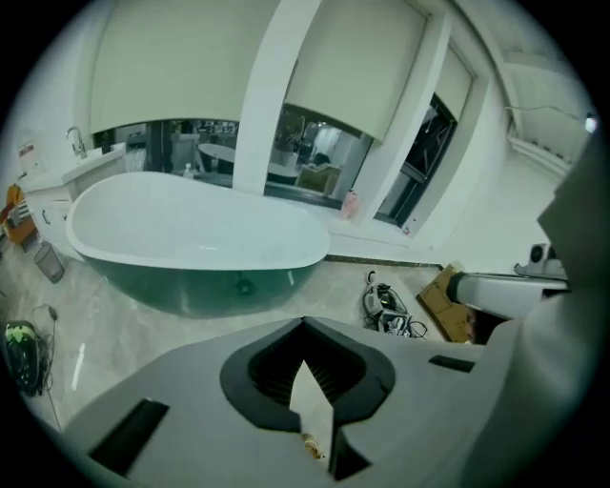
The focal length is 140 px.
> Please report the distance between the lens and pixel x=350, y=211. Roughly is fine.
approx. 115 centimeters
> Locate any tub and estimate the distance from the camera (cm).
x=192, y=230, 77 centimeters
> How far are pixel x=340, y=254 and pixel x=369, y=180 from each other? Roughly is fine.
approx. 72 centimeters
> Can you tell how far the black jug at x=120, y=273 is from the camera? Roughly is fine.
I don't see a black jug.
